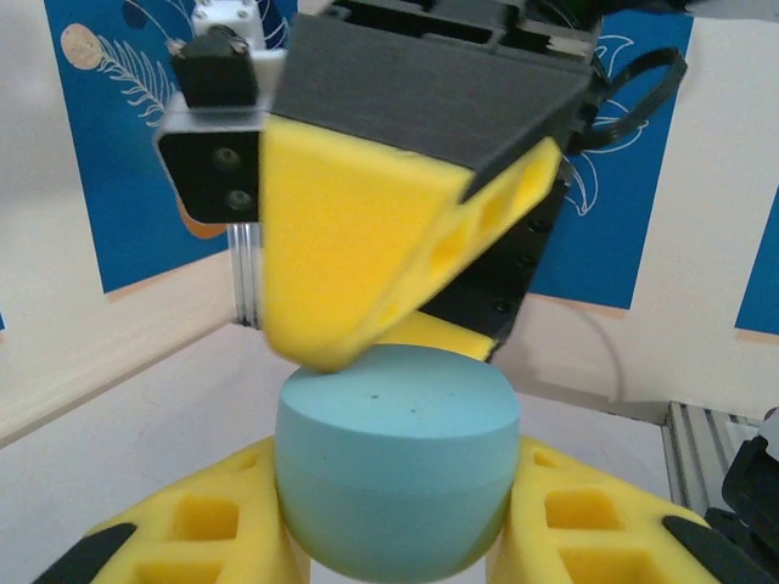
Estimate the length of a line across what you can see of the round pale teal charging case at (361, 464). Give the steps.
Actual span ≈ 3.6 cm
Opposite edges: (274, 464), (516, 464)
Apparent span = 516 − 274 = 242 px
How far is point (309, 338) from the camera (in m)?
0.08
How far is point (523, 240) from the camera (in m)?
0.14
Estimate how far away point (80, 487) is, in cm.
49.3
